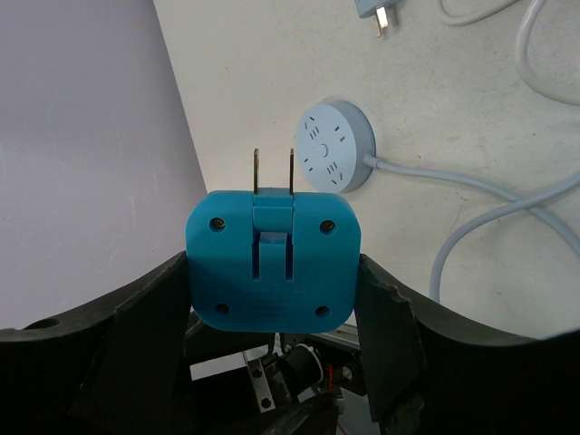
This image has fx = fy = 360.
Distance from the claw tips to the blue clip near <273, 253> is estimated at 2.0 cm.
